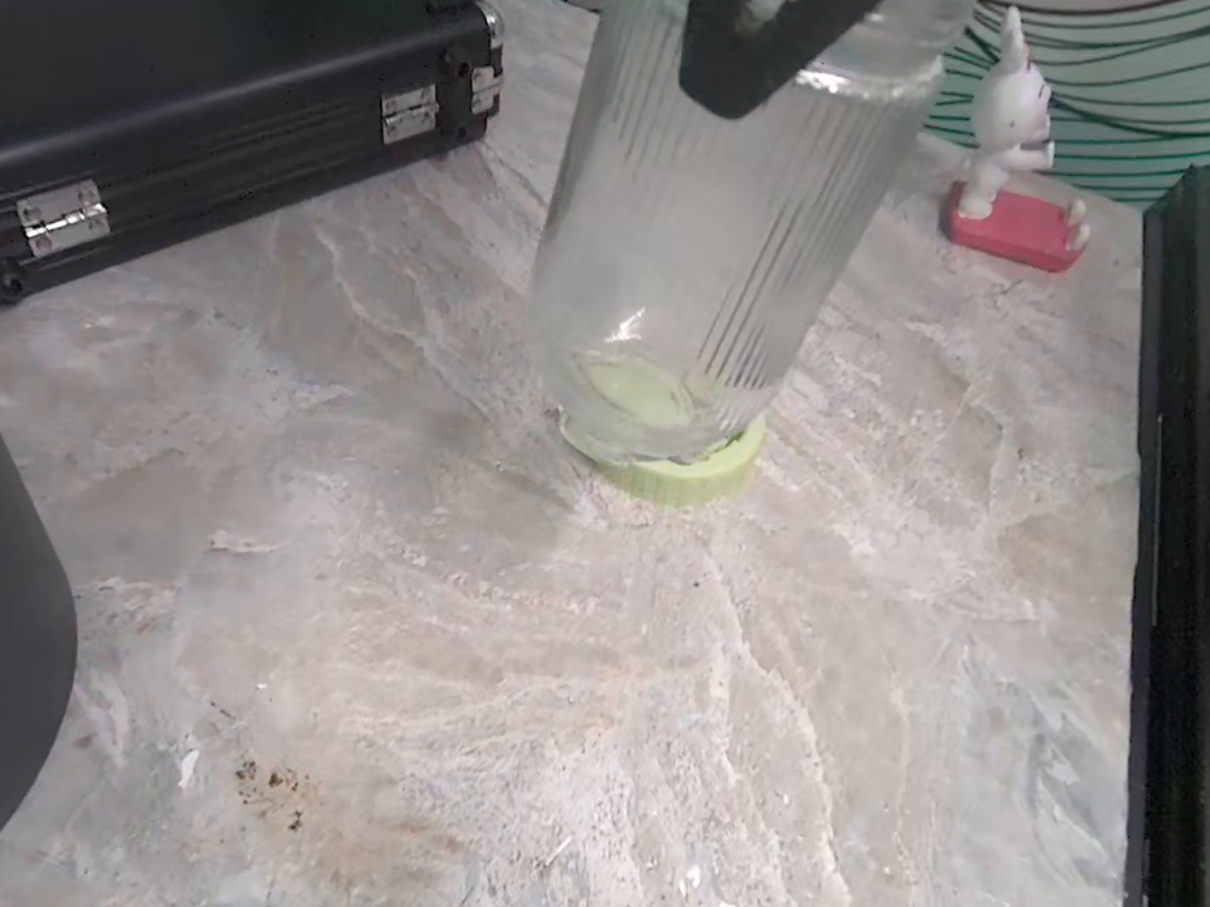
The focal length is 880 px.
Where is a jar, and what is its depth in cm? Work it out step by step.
Position in the image: (706, 219)
Edges: (576, 114), (861, 235)
Apparent size = sqrt((861 - 576)^2 + (235 - 114)^2) = 310 px
Real size ≈ 7.4 cm
Depth = focal length * real size / apparent size = 880 * 7.4 / 310 = 21.0 cm
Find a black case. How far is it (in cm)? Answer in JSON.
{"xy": [106, 72], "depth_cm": 38.2}
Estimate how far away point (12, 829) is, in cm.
25.5
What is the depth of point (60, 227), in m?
0.370
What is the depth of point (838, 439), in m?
0.392
